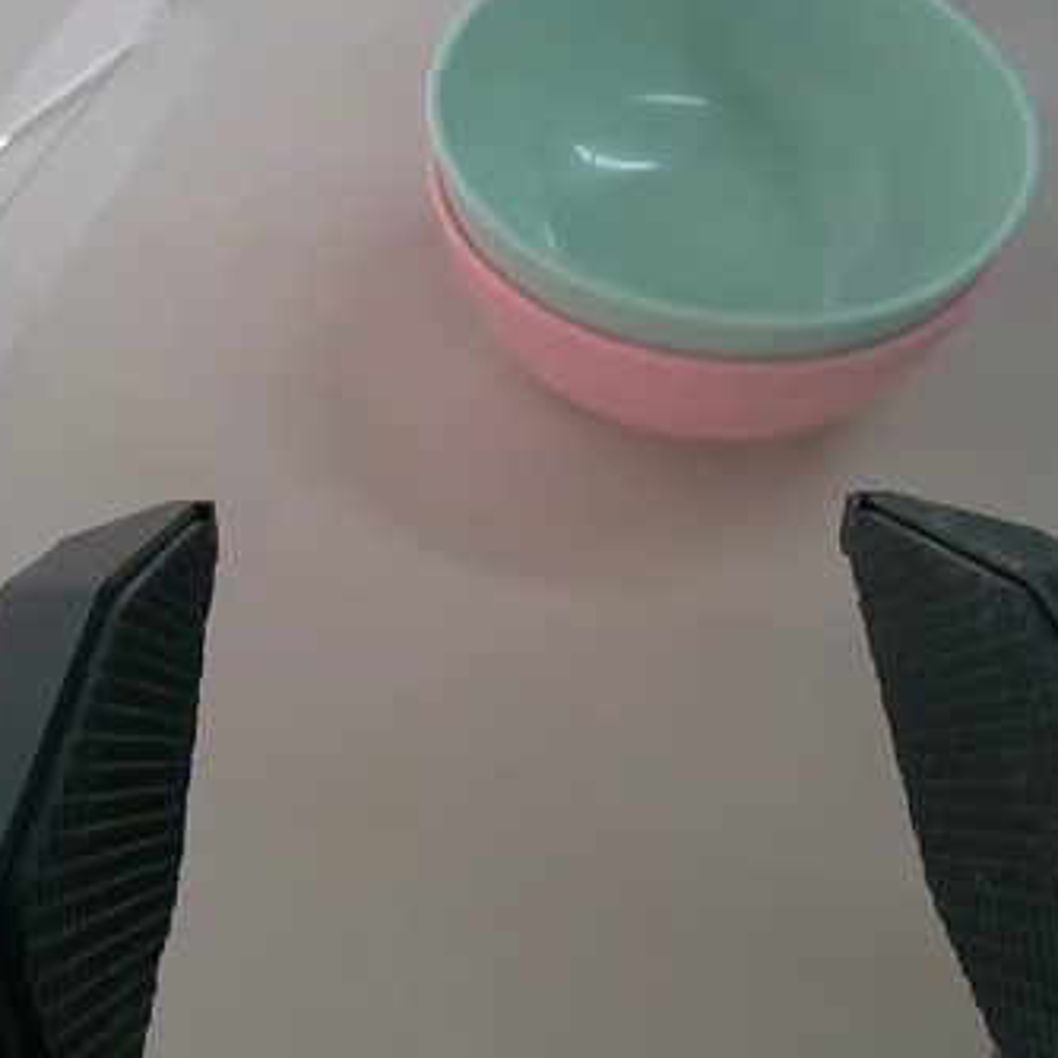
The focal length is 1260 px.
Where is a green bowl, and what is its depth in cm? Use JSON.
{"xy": [723, 140], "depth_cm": 33.9}
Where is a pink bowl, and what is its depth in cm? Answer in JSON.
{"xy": [682, 394], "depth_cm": 25.5}
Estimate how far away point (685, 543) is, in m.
0.280
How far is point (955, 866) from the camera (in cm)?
8.4
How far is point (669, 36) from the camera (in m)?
0.331
